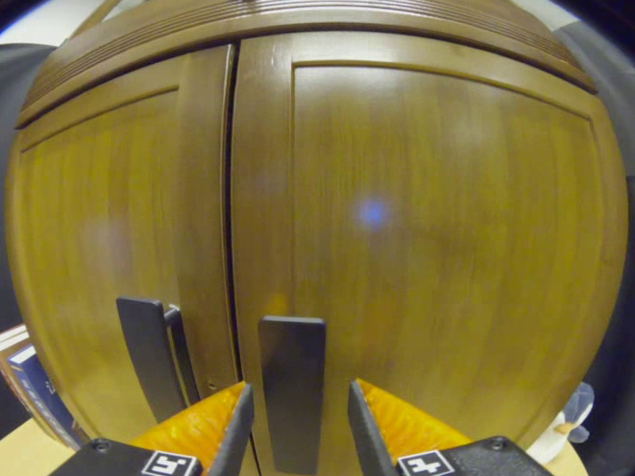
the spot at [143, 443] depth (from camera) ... 6.2cm.
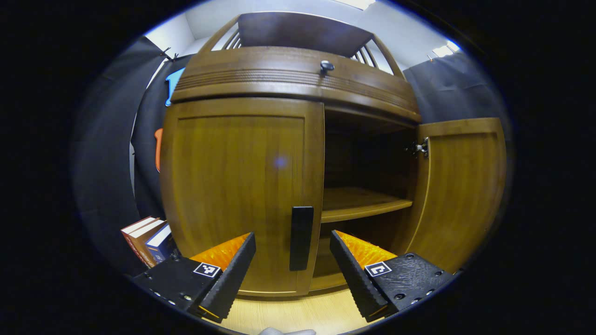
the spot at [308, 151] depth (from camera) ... 20.6cm.
